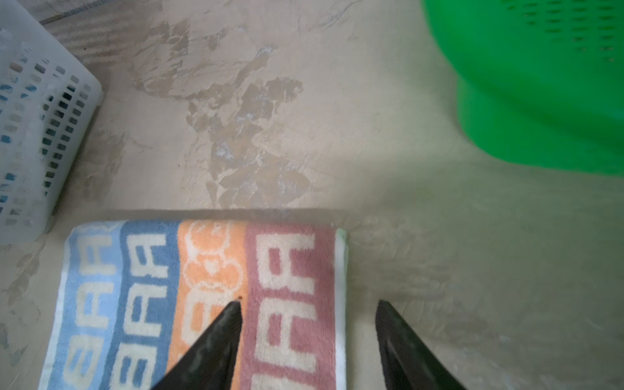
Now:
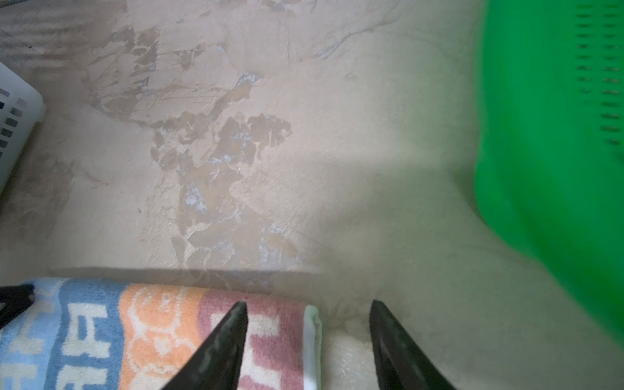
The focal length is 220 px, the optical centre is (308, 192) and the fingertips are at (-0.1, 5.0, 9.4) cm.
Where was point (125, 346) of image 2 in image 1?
[181, 268]
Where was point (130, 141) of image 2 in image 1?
[169, 112]
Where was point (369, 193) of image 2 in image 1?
[369, 129]
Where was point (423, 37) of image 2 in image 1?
out of view
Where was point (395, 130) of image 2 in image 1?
[391, 77]
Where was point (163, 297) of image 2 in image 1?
[214, 225]
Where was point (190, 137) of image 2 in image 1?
[218, 103]
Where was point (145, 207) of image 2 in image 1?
[183, 162]
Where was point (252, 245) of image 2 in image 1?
[272, 181]
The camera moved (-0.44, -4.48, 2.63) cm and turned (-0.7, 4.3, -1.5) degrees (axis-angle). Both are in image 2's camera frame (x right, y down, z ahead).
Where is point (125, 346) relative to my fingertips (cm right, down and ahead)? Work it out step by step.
In image 1: (181, 268)
Lens distortion: small
With the camera's turn undone = (181, 268) rotated by (0.7, -4.3, 1.5) degrees = (156, 265)
Parallax in y = 265 - 346 = -81 px
Pixels from centre = 265 - 192 = 73 px
Depth = (focal length · move down - pixels from centre · move ahead) / parallax = (220 · (-4.48) - 73 · 2.63) / (-81) = (-985.6 - 191.99) / (-81) = -1177.59 / (-81) = 14.5 cm
Right of the camera ≈ -12.1 cm
Down from the camera ≈ 9.5 cm
From the fingertips = (right, down, depth) - fingertips = (-12.1, 9.5, 14.5) - (-0.1, 5.0, 9.4) = (-12.0, 4.5, 5.1) cm
Is that point where the fingertips would close? no
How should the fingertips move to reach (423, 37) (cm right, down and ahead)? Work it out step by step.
In image 1: out of view, so can't triangulate
Depth by eye ≈ 15.4 cm
Right of the camera ≈ 8.1 cm
Down from the camera ≈ -10.1 cm
From the fingertips = (right, down, depth) - fingertips = (8.1, -10.1, 15.4) - (-0.1, 5.0, 9.4) = (8.2, -15.1, 6.0) cm
Is that point where the fingertips would close? no
